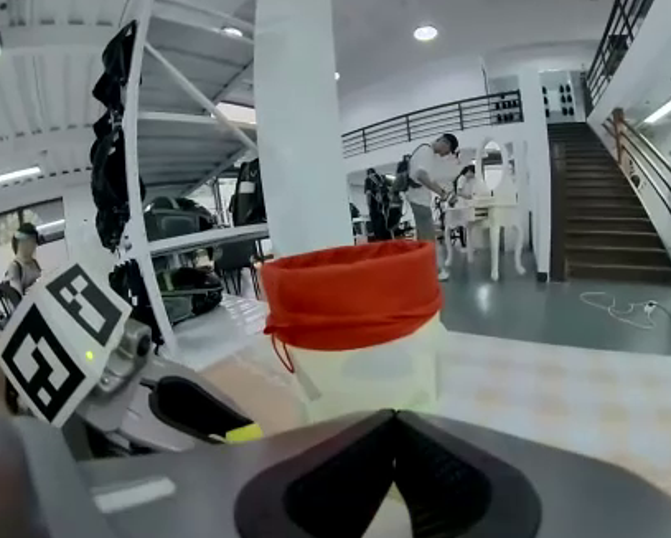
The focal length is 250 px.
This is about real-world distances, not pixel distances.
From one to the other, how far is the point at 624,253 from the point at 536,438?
114.43 inches

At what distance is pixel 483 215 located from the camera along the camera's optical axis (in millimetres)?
2228

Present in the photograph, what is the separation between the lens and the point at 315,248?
0.94 meters

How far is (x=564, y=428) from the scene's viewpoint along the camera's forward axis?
0.15 metres

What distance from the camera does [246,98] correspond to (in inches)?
229.71

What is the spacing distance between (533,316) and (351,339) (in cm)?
177.9

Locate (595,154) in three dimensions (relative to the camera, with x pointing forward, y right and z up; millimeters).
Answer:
(2515, 4121, 2072)

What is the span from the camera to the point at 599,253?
161.1 cm

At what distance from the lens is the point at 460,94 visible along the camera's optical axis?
5182mm

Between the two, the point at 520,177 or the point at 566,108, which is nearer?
the point at 520,177

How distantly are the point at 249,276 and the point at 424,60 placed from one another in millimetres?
6823

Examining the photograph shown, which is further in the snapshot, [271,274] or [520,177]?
[520,177]

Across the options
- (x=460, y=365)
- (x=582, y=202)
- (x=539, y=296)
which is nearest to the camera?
(x=460, y=365)

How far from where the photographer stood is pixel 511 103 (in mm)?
4679

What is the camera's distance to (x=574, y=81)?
12.548 feet

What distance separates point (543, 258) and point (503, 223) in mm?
519

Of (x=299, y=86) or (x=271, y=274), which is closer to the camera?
(x=271, y=274)

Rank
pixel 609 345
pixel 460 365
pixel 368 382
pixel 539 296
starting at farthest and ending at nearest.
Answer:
pixel 539 296, pixel 609 345, pixel 460 365, pixel 368 382

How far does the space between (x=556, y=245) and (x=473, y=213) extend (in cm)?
89.1

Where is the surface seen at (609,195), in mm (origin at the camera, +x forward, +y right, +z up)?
(1904, 3347, 1048)

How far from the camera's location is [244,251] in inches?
113.53

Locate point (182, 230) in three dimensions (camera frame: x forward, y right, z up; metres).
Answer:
(1.245, -0.792, 0.202)

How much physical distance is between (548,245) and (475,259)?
1.46m
